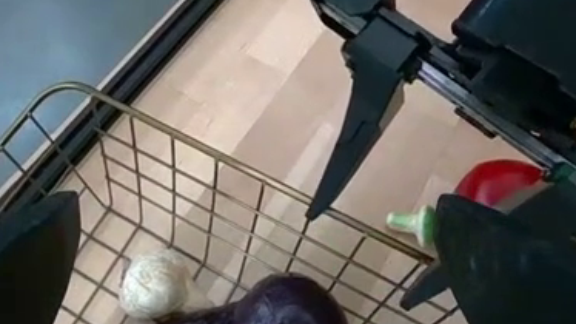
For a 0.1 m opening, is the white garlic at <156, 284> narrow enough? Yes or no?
yes

